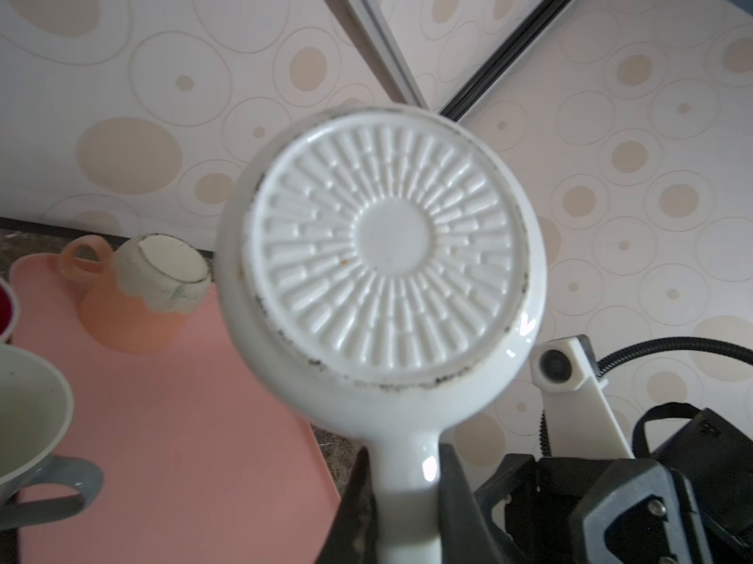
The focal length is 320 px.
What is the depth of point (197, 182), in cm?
47.1
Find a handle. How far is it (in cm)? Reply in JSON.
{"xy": [73, 473], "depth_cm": 18.2}
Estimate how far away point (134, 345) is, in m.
0.330
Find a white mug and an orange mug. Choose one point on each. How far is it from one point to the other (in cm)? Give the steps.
White mug: pixel (380, 255), depth ~ 7.9 cm
Orange mug: pixel (148, 288), depth ~ 30.7 cm
Offset across the image ~ 24.2 cm
Depth offset = 30.7 - 7.9 = 22.8 cm
Total distance = sqrt(offset across the image**2 + depth offset**2) = sqrt(24.2**2 + 22.8**2) = 33.2 cm
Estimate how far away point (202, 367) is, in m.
0.386
